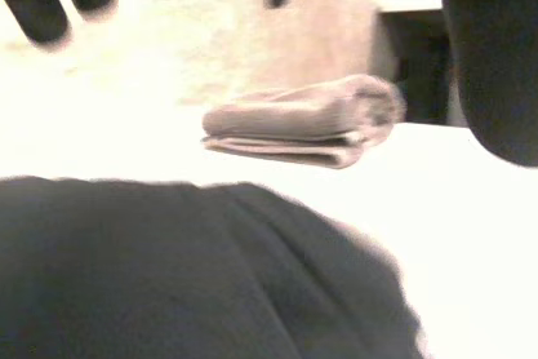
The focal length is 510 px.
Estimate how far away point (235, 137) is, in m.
0.643
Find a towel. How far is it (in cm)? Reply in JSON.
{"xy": [323, 124], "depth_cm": 57.7}
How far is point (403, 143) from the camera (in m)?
0.622
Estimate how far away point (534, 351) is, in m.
0.263
